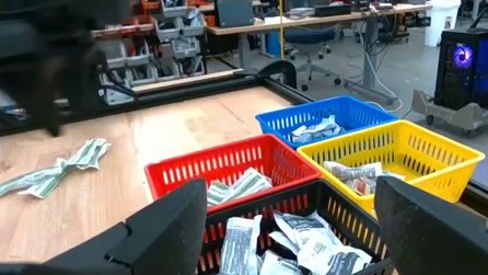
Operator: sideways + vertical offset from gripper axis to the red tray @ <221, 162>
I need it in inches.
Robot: To line the gripper up with the red tray @ <221, 162> in its own frame, it should move 1.9 in to the left and 4.7 in down.
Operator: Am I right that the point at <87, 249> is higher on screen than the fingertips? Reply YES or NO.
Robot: NO.
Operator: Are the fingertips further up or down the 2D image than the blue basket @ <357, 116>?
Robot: The fingertips are further down in the 2D image.
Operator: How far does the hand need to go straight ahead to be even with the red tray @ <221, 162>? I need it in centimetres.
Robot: It's 27.2 cm.
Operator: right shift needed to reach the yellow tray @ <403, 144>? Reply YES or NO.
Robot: YES
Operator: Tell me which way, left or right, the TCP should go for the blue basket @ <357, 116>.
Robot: I'd say right.
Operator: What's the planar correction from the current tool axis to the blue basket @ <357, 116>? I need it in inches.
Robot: Move 5.2 in to the right and 4.0 in down.
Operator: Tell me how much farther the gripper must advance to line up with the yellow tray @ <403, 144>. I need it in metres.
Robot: About 0.298 m.
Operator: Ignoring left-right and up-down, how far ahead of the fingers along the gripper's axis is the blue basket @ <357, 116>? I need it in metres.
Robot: That'd be 0.383 m.
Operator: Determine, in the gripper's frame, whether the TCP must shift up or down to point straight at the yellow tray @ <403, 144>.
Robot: In the gripper's frame, the vertical direction toward the yellow tray @ <403, 144> is down.
